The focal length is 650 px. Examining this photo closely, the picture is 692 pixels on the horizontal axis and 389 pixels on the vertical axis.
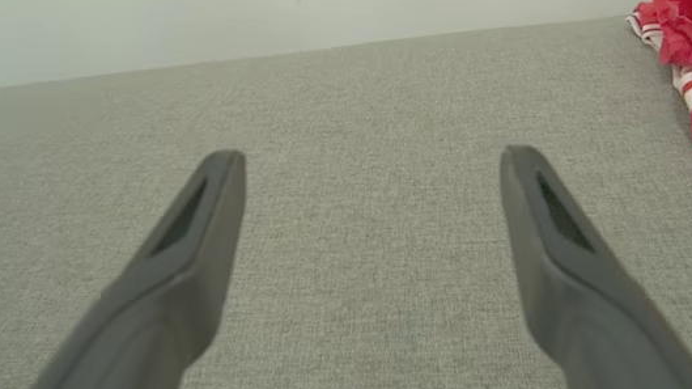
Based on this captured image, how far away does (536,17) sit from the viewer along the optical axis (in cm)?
60.9

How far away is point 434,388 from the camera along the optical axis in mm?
220

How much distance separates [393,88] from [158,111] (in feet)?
0.50

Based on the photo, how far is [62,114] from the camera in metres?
0.45

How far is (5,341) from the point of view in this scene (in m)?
0.28

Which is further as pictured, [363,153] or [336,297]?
[363,153]

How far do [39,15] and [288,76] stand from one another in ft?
1.25

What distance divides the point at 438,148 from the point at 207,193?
0.24 metres

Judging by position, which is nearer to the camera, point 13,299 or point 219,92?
point 13,299

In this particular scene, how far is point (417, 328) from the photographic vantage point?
239 mm

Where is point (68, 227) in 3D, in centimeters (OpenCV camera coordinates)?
(-13.6, 1.5, 32.8)

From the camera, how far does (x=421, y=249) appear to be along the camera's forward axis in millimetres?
270

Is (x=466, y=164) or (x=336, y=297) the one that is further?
(x=466, y=164)

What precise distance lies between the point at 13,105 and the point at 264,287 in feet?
1.04

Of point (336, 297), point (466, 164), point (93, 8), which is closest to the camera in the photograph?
point (336, 297)

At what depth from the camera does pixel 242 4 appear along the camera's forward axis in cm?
64.4

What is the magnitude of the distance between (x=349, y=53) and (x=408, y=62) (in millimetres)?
61

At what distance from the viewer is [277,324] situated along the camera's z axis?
0.831 feet

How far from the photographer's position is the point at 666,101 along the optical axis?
0.33 metres

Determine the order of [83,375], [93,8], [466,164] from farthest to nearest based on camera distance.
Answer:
[93,8]
[466,164]
[83,375]

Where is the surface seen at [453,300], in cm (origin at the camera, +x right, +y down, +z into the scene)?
(4.1, 4.0, 24.6)

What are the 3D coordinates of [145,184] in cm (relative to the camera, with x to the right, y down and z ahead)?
(-10.5, -0.6, 34.7)

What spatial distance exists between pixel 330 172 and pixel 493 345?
131 mm
